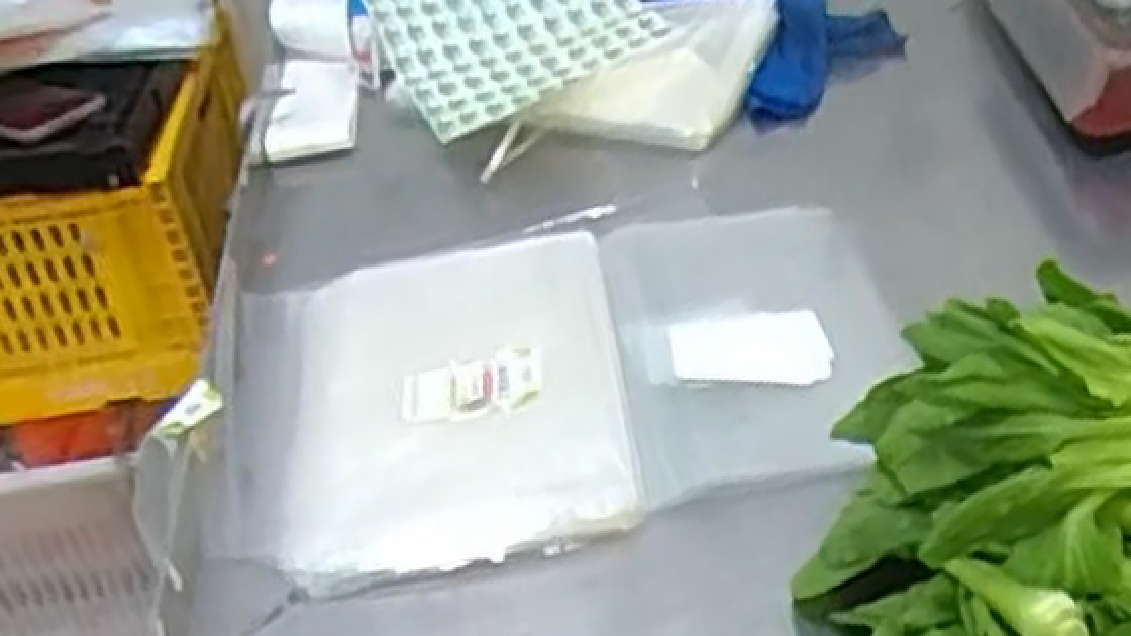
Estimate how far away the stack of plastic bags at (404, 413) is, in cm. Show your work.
Endpoints: (225, 459), (624, 385)
Real size ~ 23.5 cm
Apparent size = sqrt((624 - 225)**2 + (459 - 385)**2) = 406 px
Focal length ~ 1500 px
Distance = focal length * real size / apparent size = 1500 * 23.5 / 406 = 86.8 cm
